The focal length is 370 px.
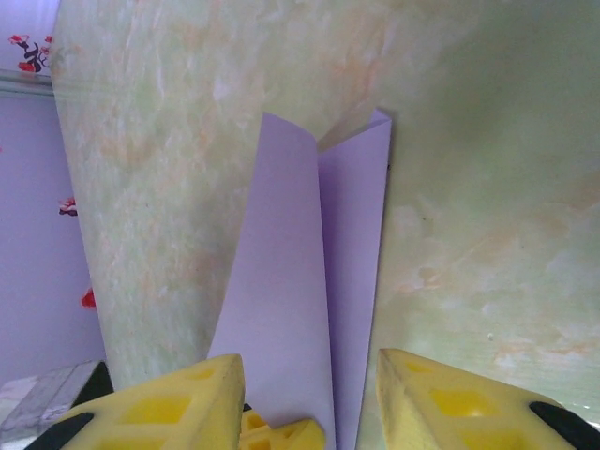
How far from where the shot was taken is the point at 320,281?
164 mm

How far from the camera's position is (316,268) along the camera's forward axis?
161mm

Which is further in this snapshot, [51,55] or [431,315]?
[51,55]

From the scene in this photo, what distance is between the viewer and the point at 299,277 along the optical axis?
0.158 meters

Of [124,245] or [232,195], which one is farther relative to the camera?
[124,245]

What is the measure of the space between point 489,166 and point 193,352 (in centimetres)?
30.0

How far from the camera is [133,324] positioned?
17.97 inches

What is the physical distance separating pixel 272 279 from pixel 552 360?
0.346 feet

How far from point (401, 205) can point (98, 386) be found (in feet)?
0.497

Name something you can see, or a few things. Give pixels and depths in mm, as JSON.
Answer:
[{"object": "paper", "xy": [300, 281], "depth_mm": 159}]

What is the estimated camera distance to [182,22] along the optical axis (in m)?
0.276

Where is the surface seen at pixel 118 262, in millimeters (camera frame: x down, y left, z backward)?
(47, 238, -469)

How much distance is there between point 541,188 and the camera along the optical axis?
0.393 feet

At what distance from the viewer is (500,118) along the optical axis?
4.97 inches

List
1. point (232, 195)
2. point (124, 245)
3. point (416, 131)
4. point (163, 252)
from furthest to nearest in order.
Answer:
point (124, 245) → point (163, 252) → point (232, 195) → point (416, 131)

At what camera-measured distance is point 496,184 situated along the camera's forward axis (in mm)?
130

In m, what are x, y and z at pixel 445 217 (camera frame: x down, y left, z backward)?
(-0.003, -0.057, -0.145)
